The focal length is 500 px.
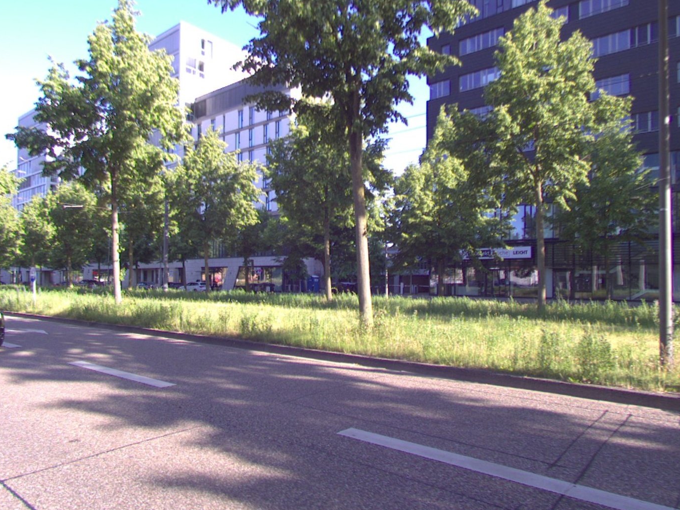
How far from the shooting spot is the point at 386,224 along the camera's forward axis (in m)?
33.2

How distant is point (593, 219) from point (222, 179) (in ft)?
68.8

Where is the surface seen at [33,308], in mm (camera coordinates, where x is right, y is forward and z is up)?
(-12046, 18788, -2051)

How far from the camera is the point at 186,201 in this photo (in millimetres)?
30540

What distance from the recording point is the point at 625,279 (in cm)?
4077

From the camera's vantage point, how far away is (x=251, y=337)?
10.3m

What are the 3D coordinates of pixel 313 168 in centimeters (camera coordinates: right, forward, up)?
(-129, 2394, 403)

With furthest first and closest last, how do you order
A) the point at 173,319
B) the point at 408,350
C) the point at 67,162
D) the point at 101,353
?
the point at 67,162, the point at 173,319, the point at 101,353, the point at 408,350

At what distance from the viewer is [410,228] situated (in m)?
31.5

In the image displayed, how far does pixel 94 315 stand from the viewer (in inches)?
580

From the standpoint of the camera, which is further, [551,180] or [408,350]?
[551,180]

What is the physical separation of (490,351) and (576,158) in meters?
11.4

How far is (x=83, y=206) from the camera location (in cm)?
4235

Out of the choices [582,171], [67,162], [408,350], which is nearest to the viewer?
[408,350]

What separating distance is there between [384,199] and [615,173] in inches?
488

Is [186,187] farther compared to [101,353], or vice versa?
[186,187]

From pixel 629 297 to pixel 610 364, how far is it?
40787 mm

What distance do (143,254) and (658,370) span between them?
5619 cm

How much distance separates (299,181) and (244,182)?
24.0ft

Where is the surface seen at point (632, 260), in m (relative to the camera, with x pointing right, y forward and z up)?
(22.20, 39.06, -0.41)

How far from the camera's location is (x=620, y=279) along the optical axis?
134 ft

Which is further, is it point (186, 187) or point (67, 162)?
point (186, 187)

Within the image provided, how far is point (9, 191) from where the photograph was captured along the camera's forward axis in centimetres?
3037
